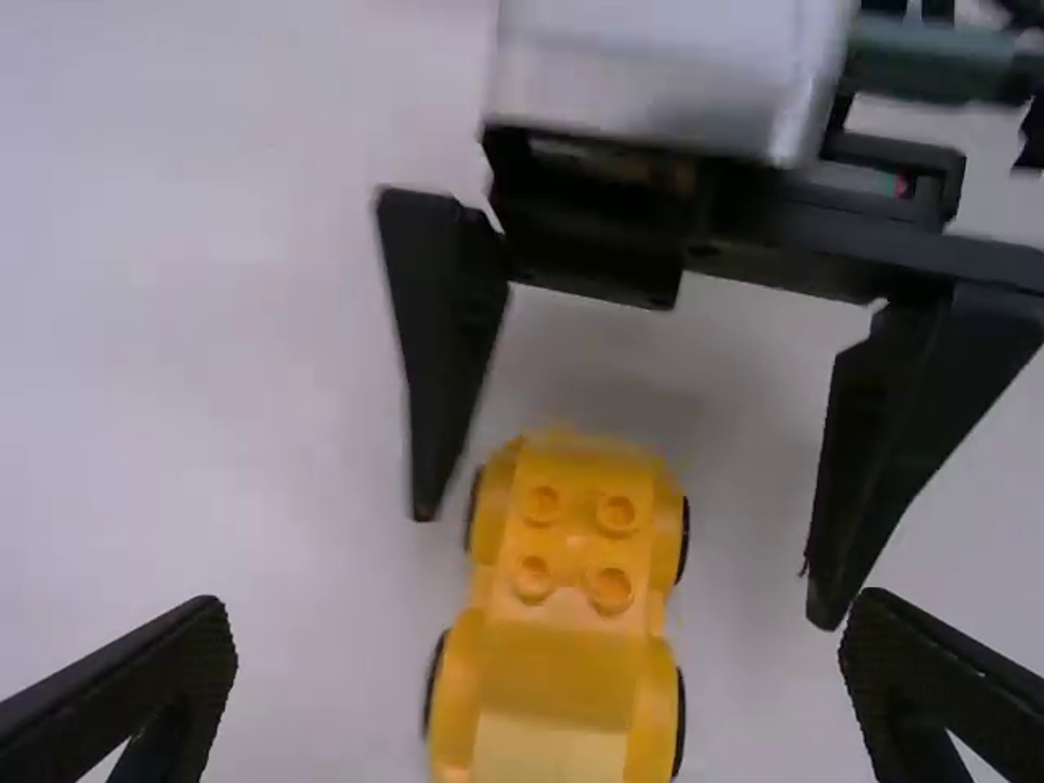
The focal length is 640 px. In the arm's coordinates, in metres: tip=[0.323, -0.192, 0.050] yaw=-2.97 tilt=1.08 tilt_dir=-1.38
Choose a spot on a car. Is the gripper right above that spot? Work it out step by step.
Car: at (558, 654)
Where the gripper would land: (547, 692)
Offset right in the image ~ 0.002 m
Offset up in the image ~ 0.007 m
Image right, in the arm's axes = (cos(yaw), sin(yaw)) = (cos(-2.97), sin(-2.97)) = (-0.985, -0.171)
Image up, in the arm's axes = (-sin(yaw), cos(yaw)) = (0.171, -0.985)
Move = offset right * image right + offset up * image up = 0.002 * (-0.985, -0.171) + 0.007 * (0.171, -0.985) = (-0.001, -0.007) m
New position = tip + move = (0.323, -0.192) + (-0.001, -0.007) = (0.322, -0.199) m
Distance to move = sqrt((-0.001)**2 + (-0.007)**2) = 0.007 m
Lined up (within 0.02 m)? 0.007 < 0.02, so yes
